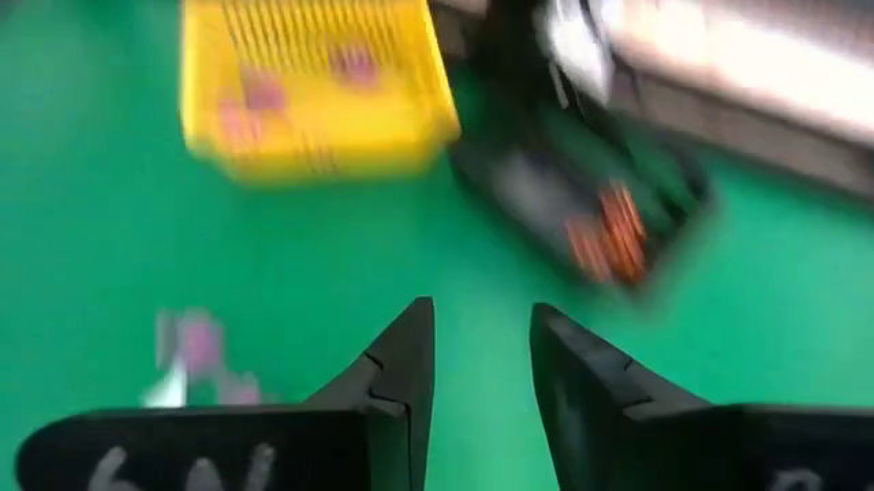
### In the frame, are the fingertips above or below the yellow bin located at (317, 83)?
Below.

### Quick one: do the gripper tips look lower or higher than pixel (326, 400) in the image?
Higher.

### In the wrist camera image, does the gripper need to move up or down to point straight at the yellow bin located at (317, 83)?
Up.

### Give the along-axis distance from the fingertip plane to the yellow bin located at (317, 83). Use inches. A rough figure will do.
10 inches.

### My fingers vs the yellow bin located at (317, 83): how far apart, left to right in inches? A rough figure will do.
4 inches to the left.

